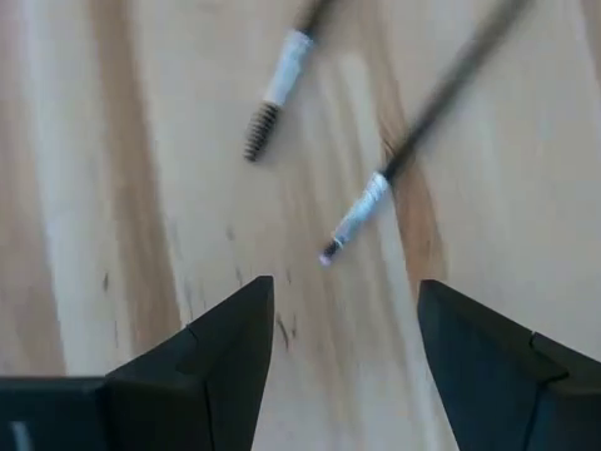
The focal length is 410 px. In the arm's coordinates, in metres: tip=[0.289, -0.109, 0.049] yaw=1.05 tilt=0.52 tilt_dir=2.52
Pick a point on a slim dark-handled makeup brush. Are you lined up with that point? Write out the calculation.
Slim dark-handled makeup brush: pixel (475, 51)
Where the gripper would land: (338, 299)
Offset right in the image ~ 0.058 m
Offset up in the image ~ 0.100 m
Image right, in the arm's axes = (cos(yaw), sin(yaw)) = (cos(1.05), sin(1.05)) = (0.498, 0.867)
Image up, in the arm's axes = (-sin(yaw), cos(yaw)) = (-0.867, 0.498)
Move = offset right * image right + offset up * image up = 0.058 * (0.498, 0.867) + 0.100 * (-0.867, 0.498) = (-0.058, 0.100) m
New position = tip + move = (0.289, -0.109) + (-0.058, 0.100) = (0.231, -0.009) m
Distance to move = sqrt((-0.058)**2 + 0.100**2) = 0.116 m
Lined up (within 0.02 m)? 0.116 >= 0.02, so no
